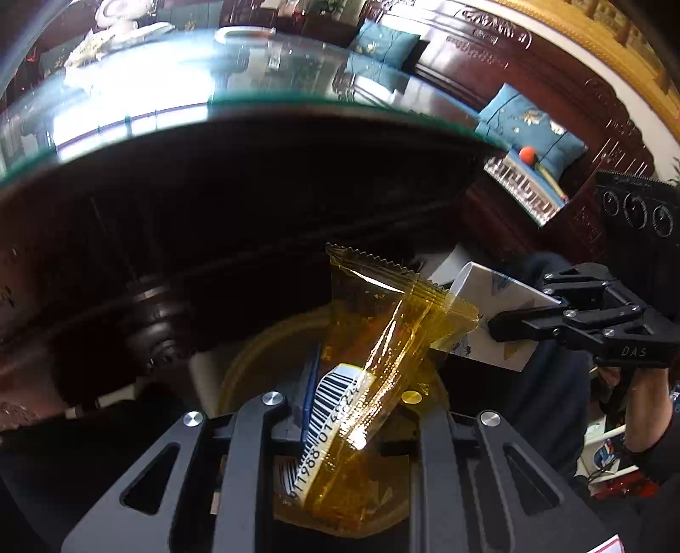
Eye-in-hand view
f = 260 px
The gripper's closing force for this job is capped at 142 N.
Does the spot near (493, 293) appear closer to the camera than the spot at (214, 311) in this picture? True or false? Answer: True
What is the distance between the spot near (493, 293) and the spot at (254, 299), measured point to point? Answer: About 9 inches
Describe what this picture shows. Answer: Two black grippers hold a clear yellowish wrapper and a white patterned item above a round bin, beside a glass-topped dark table, with blue cushions on carved wooden seating behind.
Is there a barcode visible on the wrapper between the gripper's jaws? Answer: Yes, a barcode is printed on a white patch of the wrapper.
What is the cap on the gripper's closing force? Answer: 142 N
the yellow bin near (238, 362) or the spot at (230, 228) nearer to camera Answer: The spot at (230, 228)
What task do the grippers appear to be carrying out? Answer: They seem to be picking up litter, such as an empty wrapper, and putting it into a bin.
